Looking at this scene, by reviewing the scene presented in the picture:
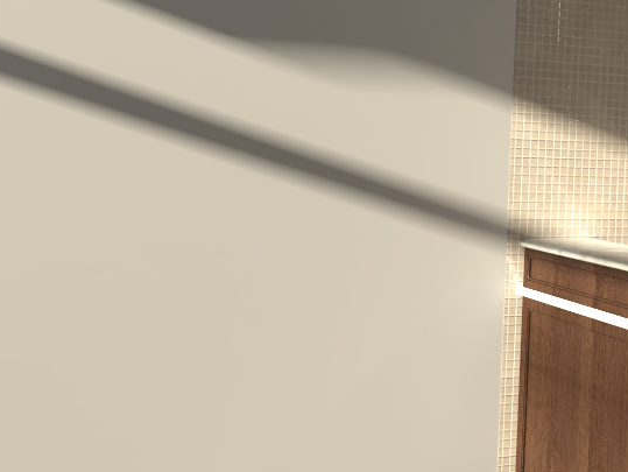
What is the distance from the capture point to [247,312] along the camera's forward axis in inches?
140

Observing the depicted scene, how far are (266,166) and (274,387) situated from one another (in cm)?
76

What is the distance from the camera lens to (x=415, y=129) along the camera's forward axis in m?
3.67

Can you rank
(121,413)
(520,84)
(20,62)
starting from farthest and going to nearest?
(520,84) > (121,413) > (20,62)

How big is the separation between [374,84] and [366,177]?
0.33 m

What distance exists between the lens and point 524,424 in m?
3.88

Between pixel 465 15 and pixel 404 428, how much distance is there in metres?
1.52

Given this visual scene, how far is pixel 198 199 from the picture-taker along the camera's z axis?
3448 mm

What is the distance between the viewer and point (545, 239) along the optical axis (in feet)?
12.6

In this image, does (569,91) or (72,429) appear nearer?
(72,429)

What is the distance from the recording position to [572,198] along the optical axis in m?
3.91

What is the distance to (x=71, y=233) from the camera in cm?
333

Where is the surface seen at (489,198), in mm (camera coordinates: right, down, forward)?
(655, -138, 3793)

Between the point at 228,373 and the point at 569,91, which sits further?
the point at 569,91

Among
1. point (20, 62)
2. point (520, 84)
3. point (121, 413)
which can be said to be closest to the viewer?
point (20, 62)

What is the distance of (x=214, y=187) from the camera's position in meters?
3.46

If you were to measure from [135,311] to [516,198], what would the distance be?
56.9 inches

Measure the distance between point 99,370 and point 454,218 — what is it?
1.34 m

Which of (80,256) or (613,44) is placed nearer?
(80,256)

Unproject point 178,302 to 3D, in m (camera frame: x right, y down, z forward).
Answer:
(-0.44, 0.21, 3.47)

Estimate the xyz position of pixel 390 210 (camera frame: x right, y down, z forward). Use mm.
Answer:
(275, -92, 3671)

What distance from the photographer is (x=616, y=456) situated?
3.34 m

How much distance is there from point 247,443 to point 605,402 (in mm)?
1210
